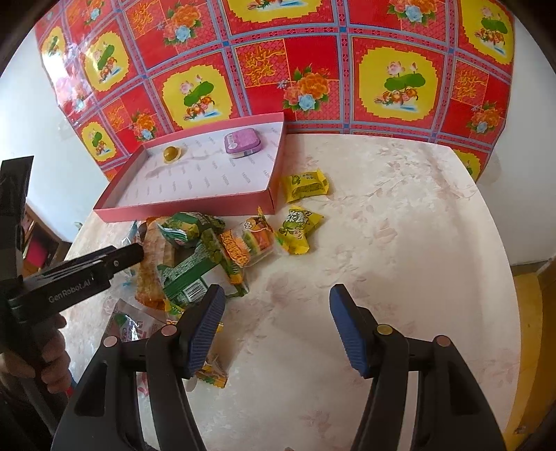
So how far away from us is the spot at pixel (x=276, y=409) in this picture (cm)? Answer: Maybe 10.7 cm.
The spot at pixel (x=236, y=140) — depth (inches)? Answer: 10.5 in, roughly.
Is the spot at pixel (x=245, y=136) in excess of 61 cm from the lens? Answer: no
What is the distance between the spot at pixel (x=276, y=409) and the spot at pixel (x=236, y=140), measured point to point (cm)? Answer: It's about 29.7 cm.
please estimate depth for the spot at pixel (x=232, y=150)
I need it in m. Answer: I'd say 0.260 m.
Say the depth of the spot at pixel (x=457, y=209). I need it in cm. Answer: It's roughly 16.7 cm from the lens.
